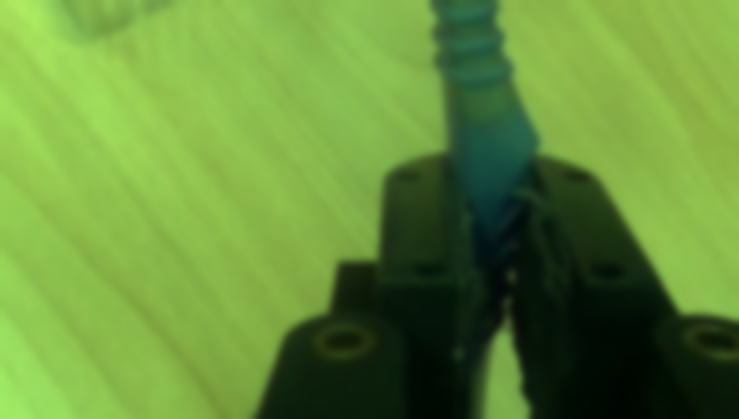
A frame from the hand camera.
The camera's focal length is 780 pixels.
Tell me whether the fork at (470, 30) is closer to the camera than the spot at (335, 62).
Yes
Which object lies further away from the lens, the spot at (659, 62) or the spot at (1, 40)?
spot at (659, 62)
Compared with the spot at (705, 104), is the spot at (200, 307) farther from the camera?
No
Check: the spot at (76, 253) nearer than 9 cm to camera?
No
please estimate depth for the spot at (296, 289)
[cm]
18.6
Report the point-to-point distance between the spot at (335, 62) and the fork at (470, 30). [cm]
11.1
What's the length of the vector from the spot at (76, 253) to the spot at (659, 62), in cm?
16.4
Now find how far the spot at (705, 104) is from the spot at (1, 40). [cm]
18.8
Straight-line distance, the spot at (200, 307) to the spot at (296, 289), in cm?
2.2
